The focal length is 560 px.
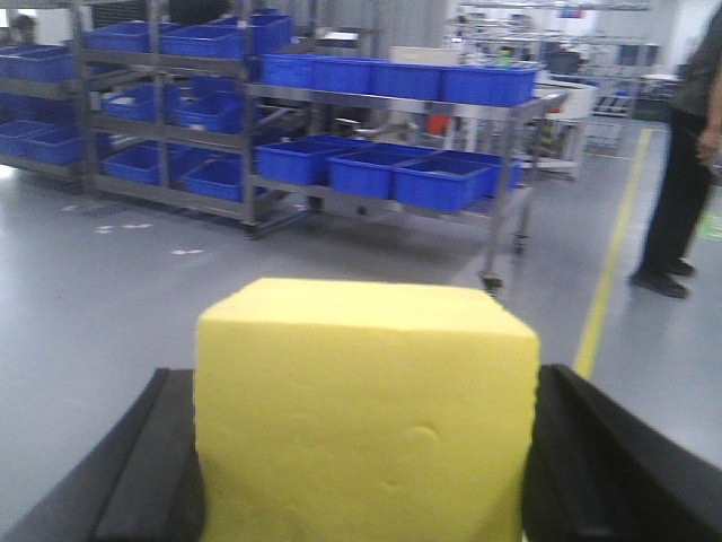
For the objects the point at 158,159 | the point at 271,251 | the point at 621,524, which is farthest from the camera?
the point at 158,159

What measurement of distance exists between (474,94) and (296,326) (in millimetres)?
2509

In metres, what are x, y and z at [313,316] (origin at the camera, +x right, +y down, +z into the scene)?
(-0.007, 0.010, 0.087)

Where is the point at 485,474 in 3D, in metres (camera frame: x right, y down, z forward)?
(0.021, 0.036, 0.090)

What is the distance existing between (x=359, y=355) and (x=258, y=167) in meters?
3.021

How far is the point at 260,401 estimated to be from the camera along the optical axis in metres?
0.087

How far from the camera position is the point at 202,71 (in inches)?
119.67

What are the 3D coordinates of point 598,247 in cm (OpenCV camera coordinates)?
(140.7, -2.3, 327.2)

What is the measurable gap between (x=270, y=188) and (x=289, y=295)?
296.0cm

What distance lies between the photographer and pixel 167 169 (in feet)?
11.166

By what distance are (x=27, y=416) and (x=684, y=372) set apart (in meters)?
2.241

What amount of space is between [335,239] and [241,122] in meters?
0.856

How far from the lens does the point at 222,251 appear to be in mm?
2996

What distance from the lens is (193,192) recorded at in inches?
132.75

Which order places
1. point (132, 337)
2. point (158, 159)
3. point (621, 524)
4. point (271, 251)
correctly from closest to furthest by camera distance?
point (621, 524) < point (132, 337) < point (271, 251) < point (158, 159)

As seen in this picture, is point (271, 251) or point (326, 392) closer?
point (326, 392)

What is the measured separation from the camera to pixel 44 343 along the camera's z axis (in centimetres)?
209.6

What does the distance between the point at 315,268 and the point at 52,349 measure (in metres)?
1.221

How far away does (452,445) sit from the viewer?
0.088 metres

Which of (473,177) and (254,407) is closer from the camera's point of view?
(254,407)

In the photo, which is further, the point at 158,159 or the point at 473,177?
the point at 158,159

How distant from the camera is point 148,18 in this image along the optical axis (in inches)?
120.44

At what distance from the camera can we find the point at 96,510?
72 mm
